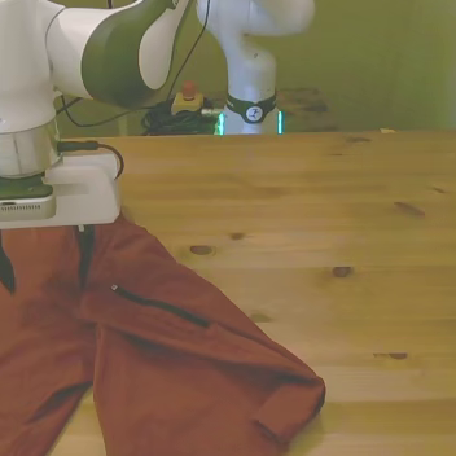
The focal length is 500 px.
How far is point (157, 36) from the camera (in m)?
0.499
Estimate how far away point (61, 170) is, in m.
0.535
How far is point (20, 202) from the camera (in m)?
0.551
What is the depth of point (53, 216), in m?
0.559
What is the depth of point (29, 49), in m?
0.472
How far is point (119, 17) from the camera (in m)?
0.485
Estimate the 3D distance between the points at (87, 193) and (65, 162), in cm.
4.2
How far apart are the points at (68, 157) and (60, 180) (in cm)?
2.7
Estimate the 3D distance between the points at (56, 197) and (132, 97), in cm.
14.2
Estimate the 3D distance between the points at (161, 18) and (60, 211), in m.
0.234
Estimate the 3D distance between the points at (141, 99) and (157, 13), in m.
0.087
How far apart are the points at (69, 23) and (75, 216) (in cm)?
20.6
